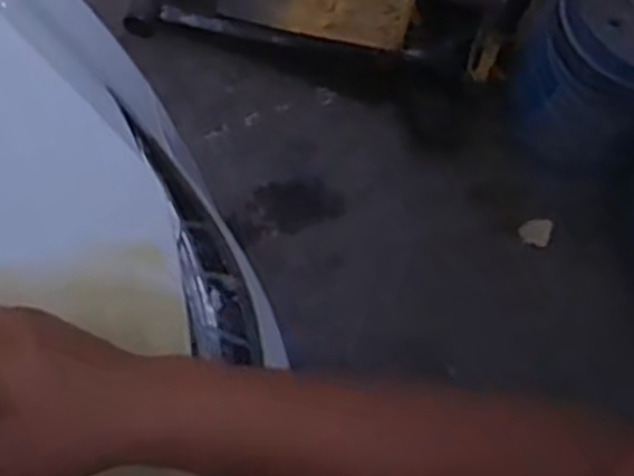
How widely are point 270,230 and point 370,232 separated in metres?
0.175

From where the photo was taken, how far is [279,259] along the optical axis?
5.188 ft

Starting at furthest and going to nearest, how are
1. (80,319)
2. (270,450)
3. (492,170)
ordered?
1. (492,170)
2. (80,319)
3. (270,450)

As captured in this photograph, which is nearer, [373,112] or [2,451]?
[2,451]

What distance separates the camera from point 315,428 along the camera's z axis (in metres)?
0.431

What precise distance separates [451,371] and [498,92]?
1.664ft

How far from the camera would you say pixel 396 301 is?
1.586m

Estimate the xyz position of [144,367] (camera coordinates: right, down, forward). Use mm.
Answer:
(-83, 61, 422)

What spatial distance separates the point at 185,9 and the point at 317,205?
0.453 m

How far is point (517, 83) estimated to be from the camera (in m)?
1.644

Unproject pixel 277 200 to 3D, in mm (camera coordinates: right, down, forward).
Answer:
(-76, -69, 1603)

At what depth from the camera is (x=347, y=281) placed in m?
1.593

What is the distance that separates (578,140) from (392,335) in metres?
0.472

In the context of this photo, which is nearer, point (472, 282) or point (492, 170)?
point (472, 282)

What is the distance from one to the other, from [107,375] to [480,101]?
137.7cm

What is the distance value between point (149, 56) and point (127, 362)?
1.331 metres

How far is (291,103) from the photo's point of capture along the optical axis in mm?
1695

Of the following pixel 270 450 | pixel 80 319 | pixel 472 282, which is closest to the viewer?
pixel 270 450

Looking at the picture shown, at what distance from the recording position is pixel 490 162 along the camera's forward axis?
5.733 ft

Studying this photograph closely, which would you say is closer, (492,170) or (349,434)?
(349,434)

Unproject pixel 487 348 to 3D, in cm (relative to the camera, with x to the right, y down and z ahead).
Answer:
(26.8, 17.5, 157.3)

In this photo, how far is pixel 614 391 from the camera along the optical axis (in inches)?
68.43

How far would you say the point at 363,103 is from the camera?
1715mm
